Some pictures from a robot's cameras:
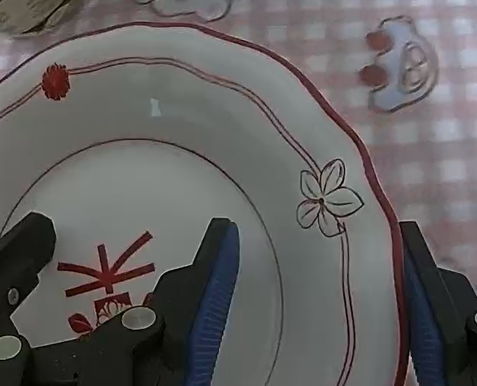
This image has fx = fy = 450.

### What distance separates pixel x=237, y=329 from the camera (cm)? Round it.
13 cm

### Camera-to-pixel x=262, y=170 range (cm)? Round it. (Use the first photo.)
13 cm

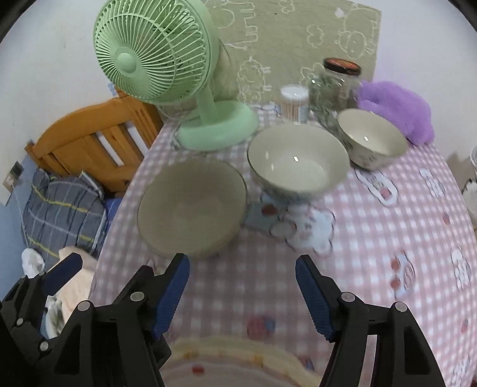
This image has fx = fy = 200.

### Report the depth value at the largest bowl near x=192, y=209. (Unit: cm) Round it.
24 cm

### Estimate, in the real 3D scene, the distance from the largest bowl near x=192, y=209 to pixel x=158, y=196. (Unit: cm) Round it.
5 cm

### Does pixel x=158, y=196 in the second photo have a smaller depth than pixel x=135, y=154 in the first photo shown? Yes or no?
No

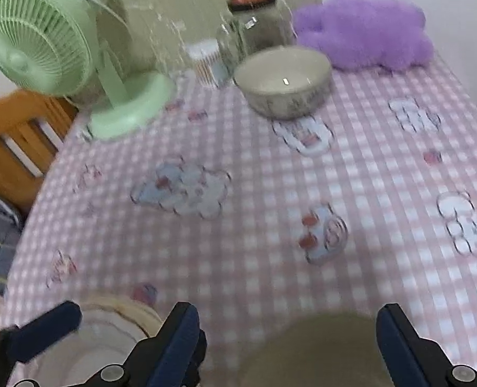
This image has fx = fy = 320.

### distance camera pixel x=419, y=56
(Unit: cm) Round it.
43 cm

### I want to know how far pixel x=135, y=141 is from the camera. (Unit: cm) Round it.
49 cm

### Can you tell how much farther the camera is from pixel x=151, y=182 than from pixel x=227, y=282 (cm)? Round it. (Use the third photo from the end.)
4 cm

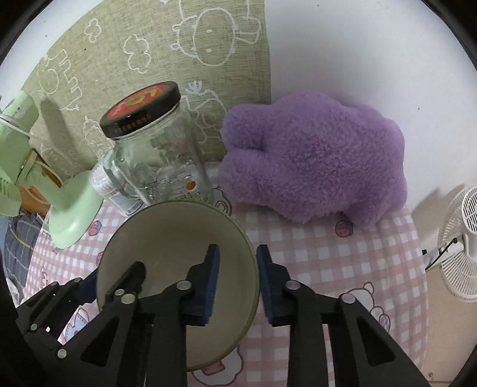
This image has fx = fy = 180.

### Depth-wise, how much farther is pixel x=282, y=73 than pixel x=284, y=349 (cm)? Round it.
4 cm

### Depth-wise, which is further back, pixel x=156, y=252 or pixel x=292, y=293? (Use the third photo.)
Pixel x=156, y=252

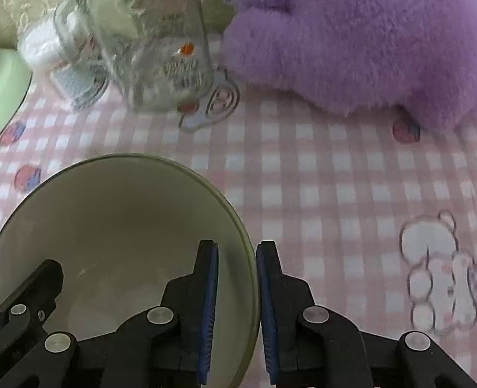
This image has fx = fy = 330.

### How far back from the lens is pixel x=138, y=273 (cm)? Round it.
17 cm

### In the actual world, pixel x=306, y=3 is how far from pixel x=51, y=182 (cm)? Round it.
19 cm

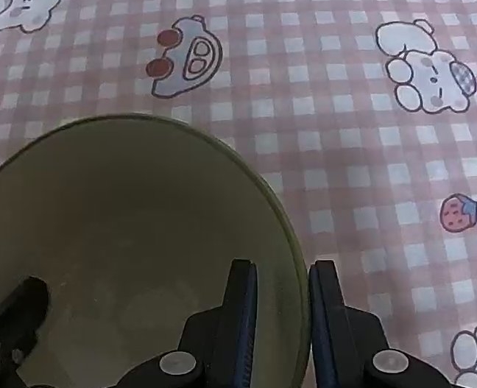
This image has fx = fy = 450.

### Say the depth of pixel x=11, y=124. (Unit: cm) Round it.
27 cm

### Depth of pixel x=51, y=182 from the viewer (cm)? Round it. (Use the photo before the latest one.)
14 cm

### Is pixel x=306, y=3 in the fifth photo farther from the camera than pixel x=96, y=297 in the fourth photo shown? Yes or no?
Yes

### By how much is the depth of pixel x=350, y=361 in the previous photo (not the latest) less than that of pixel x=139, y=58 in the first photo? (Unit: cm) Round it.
8 cm

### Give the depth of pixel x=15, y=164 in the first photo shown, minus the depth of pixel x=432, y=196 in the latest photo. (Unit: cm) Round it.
-8 cm

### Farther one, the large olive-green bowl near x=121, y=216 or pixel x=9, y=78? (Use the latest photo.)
Pixel x=9, y=78

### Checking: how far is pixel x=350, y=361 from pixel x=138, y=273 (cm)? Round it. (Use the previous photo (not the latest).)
13 cm

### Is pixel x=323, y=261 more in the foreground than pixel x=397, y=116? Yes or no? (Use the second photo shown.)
Yes

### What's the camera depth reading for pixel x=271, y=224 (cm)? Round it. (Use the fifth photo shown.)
20 cm

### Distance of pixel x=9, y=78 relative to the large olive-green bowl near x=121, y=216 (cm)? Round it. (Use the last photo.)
19 cm

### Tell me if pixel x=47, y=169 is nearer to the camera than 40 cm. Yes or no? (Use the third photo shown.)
No

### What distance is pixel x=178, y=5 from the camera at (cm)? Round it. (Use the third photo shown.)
51 cm

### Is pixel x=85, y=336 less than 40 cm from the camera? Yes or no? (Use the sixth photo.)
Yes

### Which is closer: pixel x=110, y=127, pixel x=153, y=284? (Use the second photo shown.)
Pixel x=153, y=284

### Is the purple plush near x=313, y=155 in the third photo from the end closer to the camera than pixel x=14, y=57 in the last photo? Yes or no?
Yes

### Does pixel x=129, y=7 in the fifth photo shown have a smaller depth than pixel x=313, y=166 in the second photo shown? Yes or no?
Yes

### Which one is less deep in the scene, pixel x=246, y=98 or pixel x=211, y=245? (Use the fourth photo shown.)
Pixel x=211, y=245

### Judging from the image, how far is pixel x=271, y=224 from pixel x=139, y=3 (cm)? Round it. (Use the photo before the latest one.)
16 cm

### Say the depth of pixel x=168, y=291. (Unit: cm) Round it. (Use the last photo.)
17 cm

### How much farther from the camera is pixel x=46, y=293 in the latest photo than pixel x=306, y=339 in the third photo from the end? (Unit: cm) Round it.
12 cm

